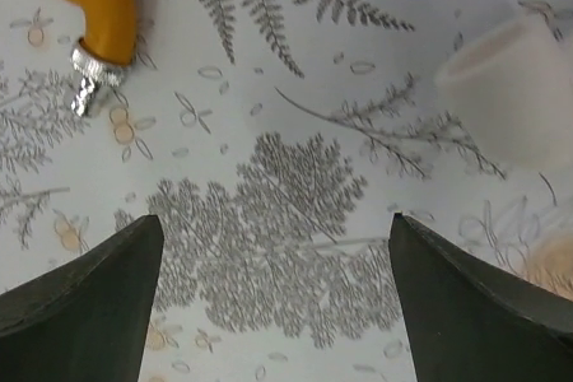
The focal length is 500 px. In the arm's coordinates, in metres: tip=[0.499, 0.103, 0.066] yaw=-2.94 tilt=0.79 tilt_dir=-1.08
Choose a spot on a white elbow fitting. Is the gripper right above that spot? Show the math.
White elbow fitting: at (564, 87)
Spot straight below the gripper: (310, 199)
Offset right in the picture ~ 0.078 m
Offset up in the picture ~ 0.041 m
Picture right, in the arm's axes = (cos(yaw), sin(yaw)) = (cos(-2.94), sin(-2.94)) = (-0.980, -0.200)
Picture up, in the arm's axes = (-sin(yaw), cos(yaw)) = (0.200, -0.980)
Move = offset right * picture right + offset up * picture up = 0.078 * (-0.980, -0.200) + 0.041 * (0.200, -0.980) = (-0.068, -0.056) m
New position = tip + move = (0.499, 0.103) + (-0.068, -0.056) = (0.431, 0.047) m
Distance to move = sqrt((-0.068)**2 + (-0.056)**2) = 0.088 m
Lined up (within 0.02 m)? 0.088 >= 0.02, so no
